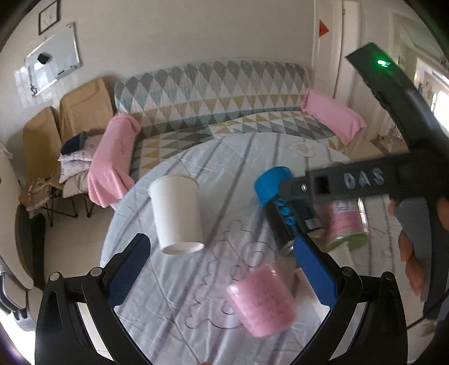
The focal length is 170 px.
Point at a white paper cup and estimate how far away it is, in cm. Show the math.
Pixel: (173, 195)
Edges: (153, 217), (199, 212)
Apparent span = sqrt((199 - 153)^2 + (217 - 212)^2) = 46 px
Physical span: about 5.7 cm
Depth = focal length * physical span / apparent span = 170 * 5.7 / 46 = 21.1 cm
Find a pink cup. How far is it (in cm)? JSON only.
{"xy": [264, 306], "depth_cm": 12.1}
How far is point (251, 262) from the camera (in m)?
0.199
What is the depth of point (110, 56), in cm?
78.4
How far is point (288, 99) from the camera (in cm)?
124.1
